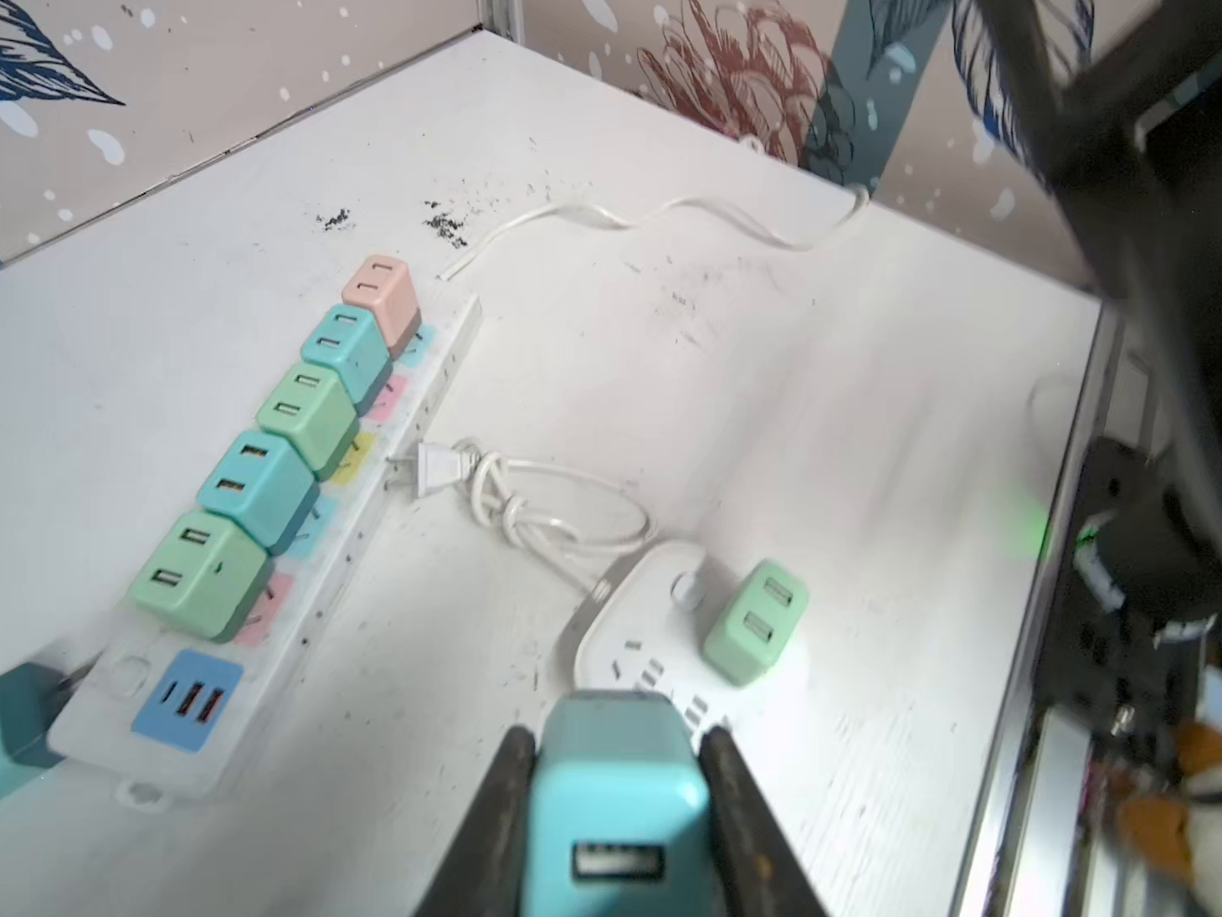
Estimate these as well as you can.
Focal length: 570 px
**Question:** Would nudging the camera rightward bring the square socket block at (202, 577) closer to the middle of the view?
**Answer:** no

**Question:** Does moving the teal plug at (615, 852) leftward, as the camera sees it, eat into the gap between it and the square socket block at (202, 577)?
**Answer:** yes

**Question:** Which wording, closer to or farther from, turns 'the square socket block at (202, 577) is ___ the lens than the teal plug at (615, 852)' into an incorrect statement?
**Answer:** closer to

